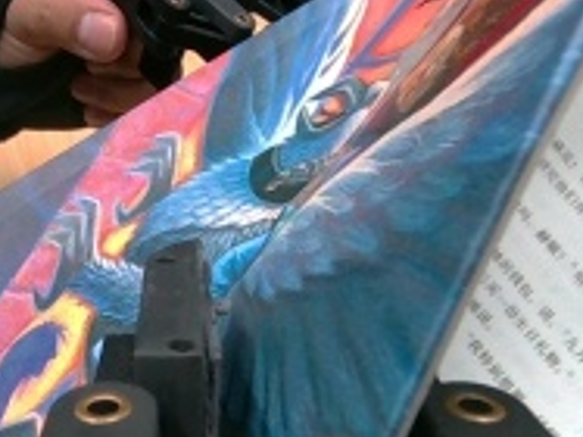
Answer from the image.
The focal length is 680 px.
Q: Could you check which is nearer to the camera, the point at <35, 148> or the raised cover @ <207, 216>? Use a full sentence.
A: Between the point at <35, 148> and the raised cover @ <207, 216>, the one closer to the camera is the raised cover @ <207, 216>.
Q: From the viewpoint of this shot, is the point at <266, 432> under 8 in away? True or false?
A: True.
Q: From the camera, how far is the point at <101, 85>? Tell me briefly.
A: The depth of the point at <101, 85> is 283 mm.
